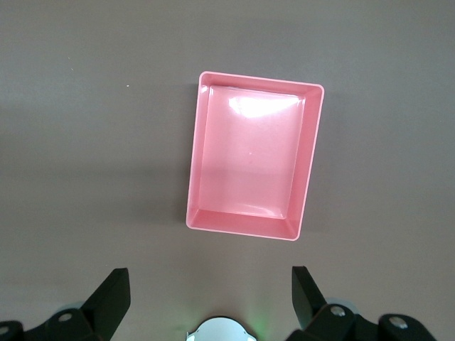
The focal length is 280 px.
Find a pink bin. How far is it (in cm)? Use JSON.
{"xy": [257, 127], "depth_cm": 63.6}
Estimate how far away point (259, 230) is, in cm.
60.4
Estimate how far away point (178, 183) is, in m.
0.667
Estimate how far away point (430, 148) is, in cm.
63.0
